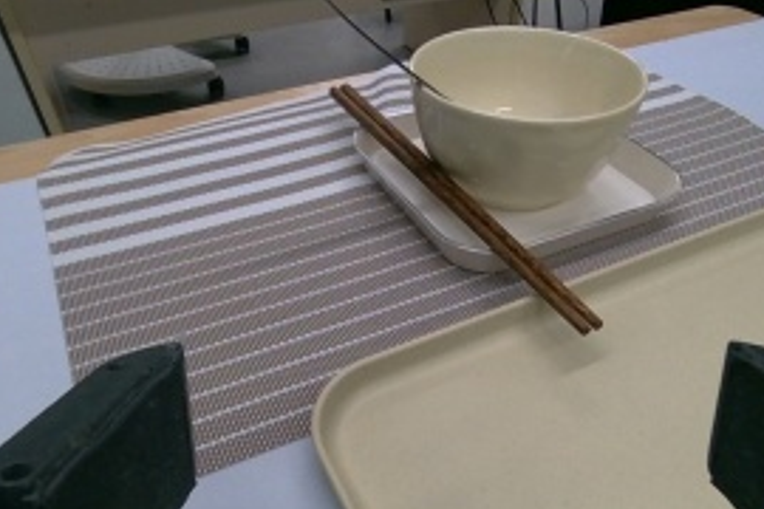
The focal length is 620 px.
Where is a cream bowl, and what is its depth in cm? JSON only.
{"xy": [553, 89], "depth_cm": 36.2}
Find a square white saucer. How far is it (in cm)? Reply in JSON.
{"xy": [618, 202], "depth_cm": 34.3}
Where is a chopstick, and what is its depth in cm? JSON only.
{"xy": [425, 171], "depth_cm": 32.5}
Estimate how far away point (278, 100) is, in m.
0.485
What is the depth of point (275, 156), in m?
0.385
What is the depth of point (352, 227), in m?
0.332
